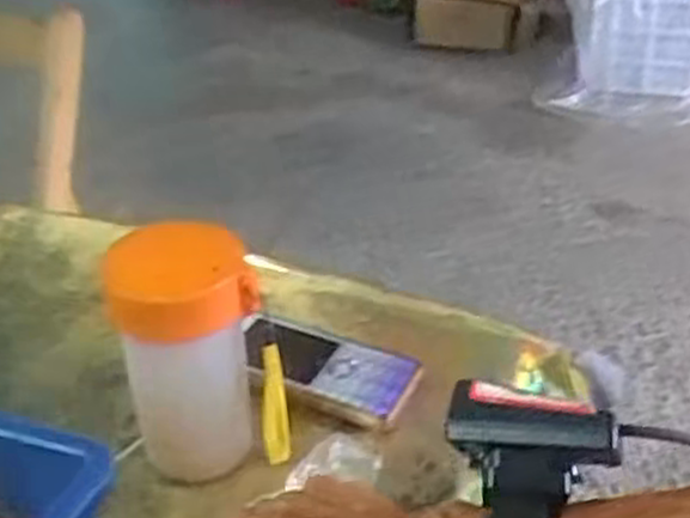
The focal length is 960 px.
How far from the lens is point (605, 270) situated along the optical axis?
163.6 cm

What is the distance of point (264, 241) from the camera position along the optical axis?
5.917 ft

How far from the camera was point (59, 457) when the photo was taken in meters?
0.447

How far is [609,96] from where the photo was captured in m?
2.281

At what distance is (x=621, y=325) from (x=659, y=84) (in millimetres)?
921

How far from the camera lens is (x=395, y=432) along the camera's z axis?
0.553 m

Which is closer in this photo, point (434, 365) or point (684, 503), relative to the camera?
point (684, 503)

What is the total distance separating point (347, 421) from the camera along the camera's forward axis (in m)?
0.564

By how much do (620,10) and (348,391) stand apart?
1833 mm

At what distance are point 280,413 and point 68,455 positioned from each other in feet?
0.396

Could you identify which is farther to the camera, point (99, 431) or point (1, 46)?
point (1, 46)

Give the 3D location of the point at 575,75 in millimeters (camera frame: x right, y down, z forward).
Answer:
(558, -442, 2287)

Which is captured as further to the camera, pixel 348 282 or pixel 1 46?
pixel 1 46

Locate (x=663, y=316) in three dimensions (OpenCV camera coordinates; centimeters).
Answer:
(51.4, 9.3, 153.5)

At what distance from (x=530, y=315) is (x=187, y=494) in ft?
3.566

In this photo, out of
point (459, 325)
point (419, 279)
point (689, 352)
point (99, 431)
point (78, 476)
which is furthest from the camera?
point (419, 279)

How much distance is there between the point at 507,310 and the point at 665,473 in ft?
1.316

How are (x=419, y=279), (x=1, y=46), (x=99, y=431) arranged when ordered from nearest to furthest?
1. (x=99, y=431)
2. (x=1, y=46)
3. (x=419, y=279)

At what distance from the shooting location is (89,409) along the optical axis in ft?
1.863

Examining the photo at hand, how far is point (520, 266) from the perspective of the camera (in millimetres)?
1679

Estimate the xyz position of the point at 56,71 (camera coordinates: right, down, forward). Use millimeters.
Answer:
(-351, -229, 1166)

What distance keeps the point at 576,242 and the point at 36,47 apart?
3.341 ft

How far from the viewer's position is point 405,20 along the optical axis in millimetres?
2508
